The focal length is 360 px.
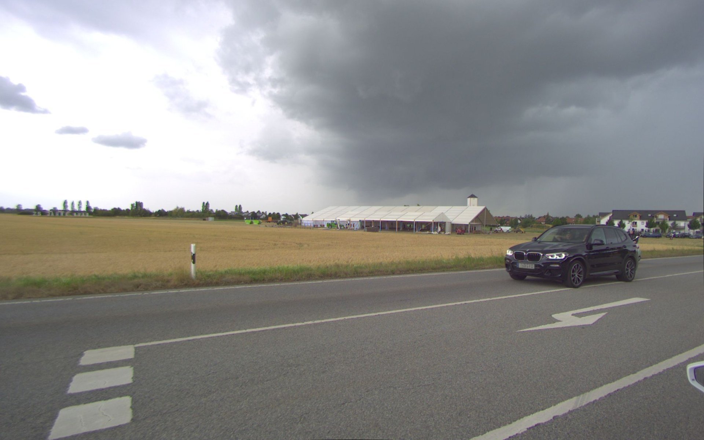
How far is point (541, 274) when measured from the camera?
11.3 metres

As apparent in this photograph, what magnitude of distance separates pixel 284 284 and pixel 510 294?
17.2 ft

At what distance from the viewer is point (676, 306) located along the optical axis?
22.5ft

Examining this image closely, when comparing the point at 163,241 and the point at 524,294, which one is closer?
the point at 524,294

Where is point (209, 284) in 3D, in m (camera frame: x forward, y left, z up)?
(8.71, 3.49, -1.43)

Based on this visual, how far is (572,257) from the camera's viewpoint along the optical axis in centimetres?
1007

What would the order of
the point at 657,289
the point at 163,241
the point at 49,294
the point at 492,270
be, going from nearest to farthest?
the point at 49,294, the point at 657,289, the point at 492,270, the point at 163,241

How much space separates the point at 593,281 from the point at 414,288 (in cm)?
544

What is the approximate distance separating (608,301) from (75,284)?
11.2m

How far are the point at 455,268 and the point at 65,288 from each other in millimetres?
11047

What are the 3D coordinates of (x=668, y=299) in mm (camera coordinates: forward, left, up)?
(7667, -6669, -1569)

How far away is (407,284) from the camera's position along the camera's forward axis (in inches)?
355

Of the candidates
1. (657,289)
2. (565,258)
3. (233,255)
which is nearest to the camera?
(657,289)

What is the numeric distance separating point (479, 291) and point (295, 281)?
4.52 metres

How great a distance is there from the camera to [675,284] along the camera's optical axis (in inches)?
382

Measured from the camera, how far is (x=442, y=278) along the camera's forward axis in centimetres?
1032

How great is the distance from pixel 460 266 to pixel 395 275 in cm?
364

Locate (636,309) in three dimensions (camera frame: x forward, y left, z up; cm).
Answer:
(669, -523, -154)

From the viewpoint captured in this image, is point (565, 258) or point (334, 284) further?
point (565, 258)

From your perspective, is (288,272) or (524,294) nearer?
(524,294)

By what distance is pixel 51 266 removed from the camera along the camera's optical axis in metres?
11.6

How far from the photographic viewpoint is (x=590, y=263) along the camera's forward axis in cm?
1003

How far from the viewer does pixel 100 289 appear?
7730mm
